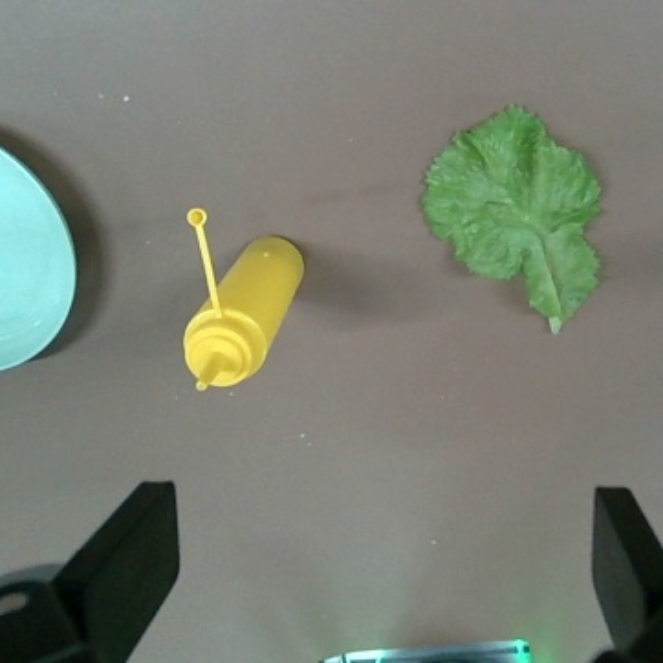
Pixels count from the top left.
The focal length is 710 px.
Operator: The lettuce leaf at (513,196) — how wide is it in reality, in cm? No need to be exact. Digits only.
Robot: 14
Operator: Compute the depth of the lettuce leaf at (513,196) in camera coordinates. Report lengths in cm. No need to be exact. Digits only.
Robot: 50
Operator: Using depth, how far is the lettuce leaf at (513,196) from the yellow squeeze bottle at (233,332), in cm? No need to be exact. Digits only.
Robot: 22
